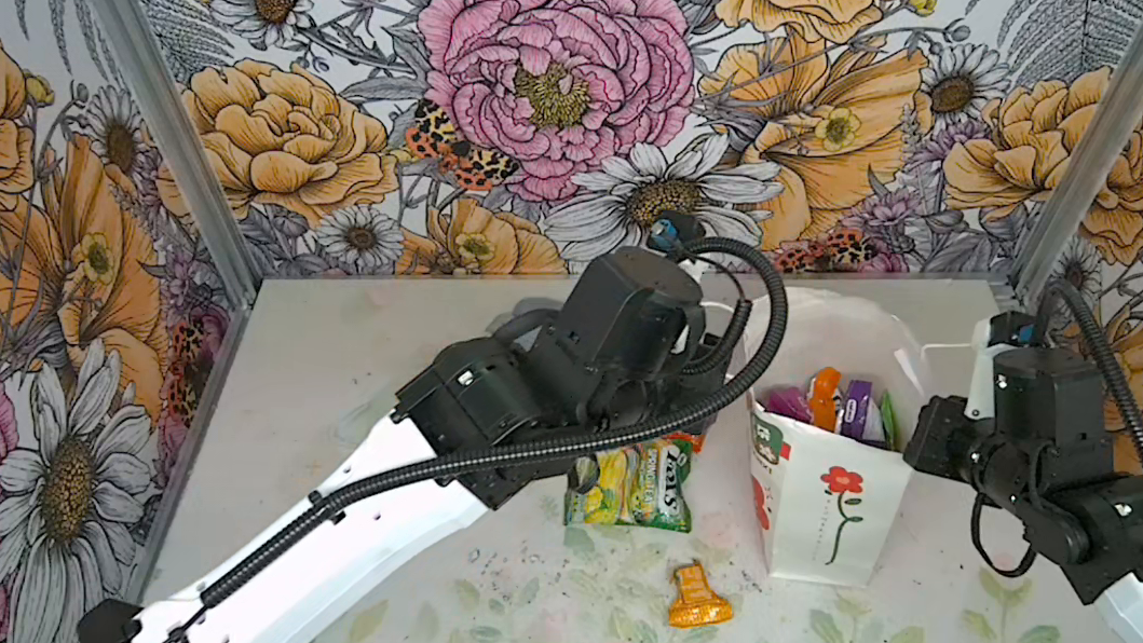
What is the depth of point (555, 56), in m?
0.992
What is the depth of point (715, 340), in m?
0.578
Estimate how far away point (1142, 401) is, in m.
1.026
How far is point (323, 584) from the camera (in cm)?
40.9
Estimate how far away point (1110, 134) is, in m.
1.056
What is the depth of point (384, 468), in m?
0.411
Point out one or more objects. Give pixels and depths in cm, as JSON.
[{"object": "purple Fox's candy bag", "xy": [854, 405], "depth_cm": 85.7}, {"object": "small orange snack packet", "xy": [696, 605], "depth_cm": 90.0}]
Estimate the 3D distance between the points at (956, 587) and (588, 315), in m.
0.691
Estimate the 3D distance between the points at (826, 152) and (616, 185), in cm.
28.6
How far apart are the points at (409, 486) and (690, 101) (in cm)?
76.8
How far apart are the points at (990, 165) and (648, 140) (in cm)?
47.6
